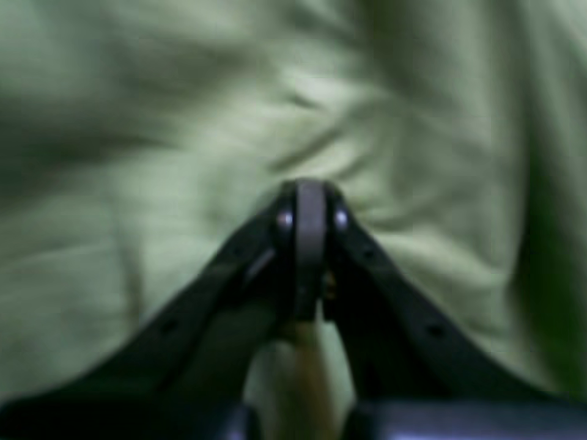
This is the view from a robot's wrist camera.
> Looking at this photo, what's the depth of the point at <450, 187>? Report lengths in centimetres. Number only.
15
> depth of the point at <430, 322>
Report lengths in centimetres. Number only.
6
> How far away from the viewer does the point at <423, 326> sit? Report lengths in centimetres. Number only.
6
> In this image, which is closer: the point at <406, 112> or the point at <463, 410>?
point at <463, 410>
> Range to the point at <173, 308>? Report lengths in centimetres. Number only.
7
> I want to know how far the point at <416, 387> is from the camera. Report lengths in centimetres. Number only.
6
